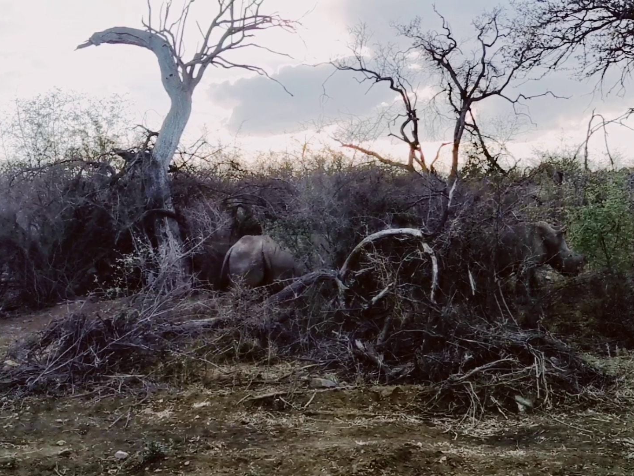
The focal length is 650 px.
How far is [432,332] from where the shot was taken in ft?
18.1

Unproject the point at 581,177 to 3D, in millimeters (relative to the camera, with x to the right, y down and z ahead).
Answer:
(4047, -920, 9967)

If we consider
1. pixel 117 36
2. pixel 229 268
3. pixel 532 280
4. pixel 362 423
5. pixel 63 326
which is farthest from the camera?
pixel 117 36

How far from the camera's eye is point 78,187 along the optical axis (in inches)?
394

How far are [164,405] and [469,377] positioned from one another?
2.44 meters

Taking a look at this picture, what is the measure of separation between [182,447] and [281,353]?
83.1 inches

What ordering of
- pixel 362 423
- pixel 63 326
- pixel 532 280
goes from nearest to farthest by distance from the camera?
pixel 362 423 < pixel 63 326 < pixel 532 280

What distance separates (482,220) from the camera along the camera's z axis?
6940mm

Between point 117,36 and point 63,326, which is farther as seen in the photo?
point 117,36

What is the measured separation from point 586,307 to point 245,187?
219 inches

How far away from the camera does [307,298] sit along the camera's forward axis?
686 cm

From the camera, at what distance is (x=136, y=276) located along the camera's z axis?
963cm

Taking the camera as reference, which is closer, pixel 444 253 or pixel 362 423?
pixel 362 423

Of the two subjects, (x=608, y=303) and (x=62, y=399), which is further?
(x=608, y=303)

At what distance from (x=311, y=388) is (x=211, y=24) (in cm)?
898

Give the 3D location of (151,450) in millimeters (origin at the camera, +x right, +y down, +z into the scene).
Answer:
(-1058, 1355, 4145)

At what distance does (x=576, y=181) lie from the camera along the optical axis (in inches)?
382

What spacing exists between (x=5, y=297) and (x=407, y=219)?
5.97 meters

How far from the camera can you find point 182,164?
1135 cm

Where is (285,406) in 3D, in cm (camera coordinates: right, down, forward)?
(-25, 131, 506)

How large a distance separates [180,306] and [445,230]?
9.42ft

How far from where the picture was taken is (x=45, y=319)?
8839 millimetres

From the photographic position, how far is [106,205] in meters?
9.88
